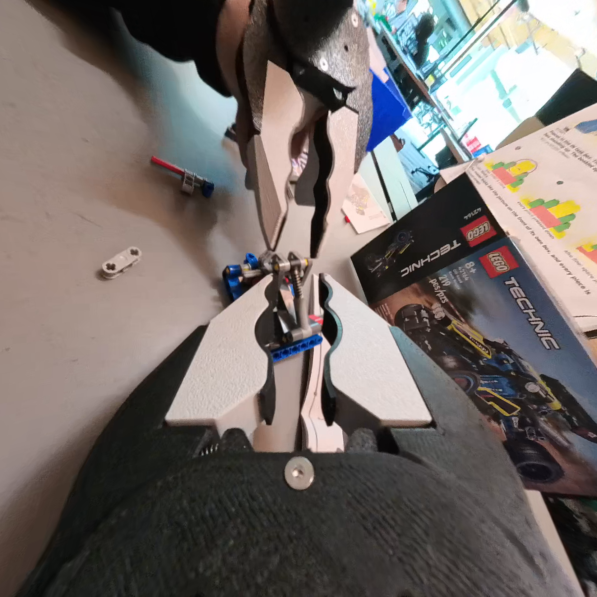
Query: Is it more than 6 cm from the camera to the surface at [47, 185]? True or false?
Result: True.
Query: Calculate the distance from the surface at [563, 505] to the surface at [32, 440]. Answer in a sentence.
Result: As the crow flies, the surface at [563, 505] to the surface at [32, 440] is 209.9 cm.
Query: depth from camera for the surface at [559, 380]
Answer in a sentence.
Result: The camera sees the surface at [559, 380] at a depth of 18.4 cm.
